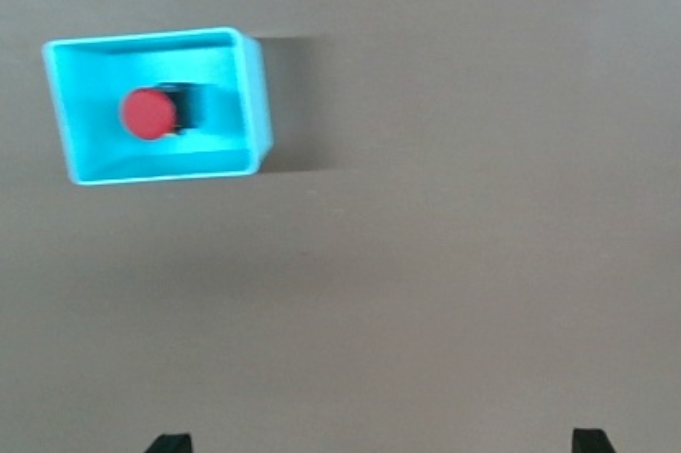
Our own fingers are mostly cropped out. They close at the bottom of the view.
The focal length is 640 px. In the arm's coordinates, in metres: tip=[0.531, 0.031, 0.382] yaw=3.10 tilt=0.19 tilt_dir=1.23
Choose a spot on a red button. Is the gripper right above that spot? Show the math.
Red button: at (149, 111)
Spot straight below the gripper: (440, 155)
Offset right in the image ≈ -0.207 m
Offset up in the image ≈ 0.051 m
Image right, in the arm's axes = (cos(yaw), sin(yaw)) = (cos(3.10), sin(3.10)) = (-0.999, 0.042)
Image up, in the arm's axes = (-sin(yaw), cos(yaw)) = (-0.042, -0.999)
Move = offset right × image right + offset up × image up = -0.207 × (-0.999, 0.042) + 0.051 × (-0.042, -0.999) = (0.205, -0.060) m
Goal = tip + move = (0.531, 0.031) + (0.205, -0.060) = (0.736, -0.029) m
Length of the move = √(0.205² + (-0.060)²) = 0.214 m
Lined up (within 0.02 m)? 0.214 ≥ 0.02, so no
